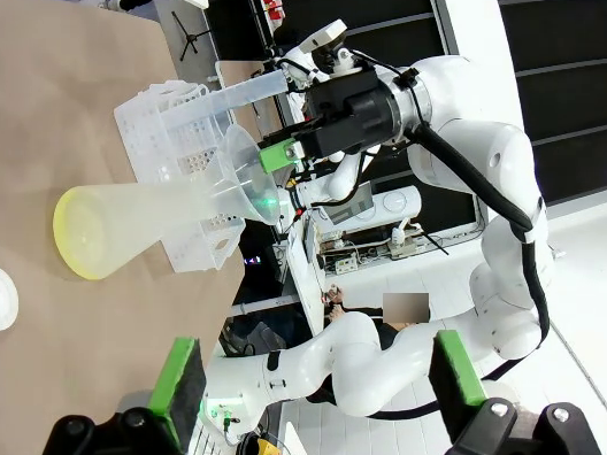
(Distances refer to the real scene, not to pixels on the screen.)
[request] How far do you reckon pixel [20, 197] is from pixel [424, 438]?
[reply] 294.9 cm.
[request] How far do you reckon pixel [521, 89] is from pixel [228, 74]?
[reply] 363.8 cm.
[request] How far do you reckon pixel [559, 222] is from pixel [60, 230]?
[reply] 530.1 cm.
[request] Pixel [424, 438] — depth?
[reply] 259.6 cm.
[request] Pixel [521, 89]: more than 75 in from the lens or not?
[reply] Yes.
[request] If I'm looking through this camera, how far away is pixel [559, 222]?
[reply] 445.0 cm.
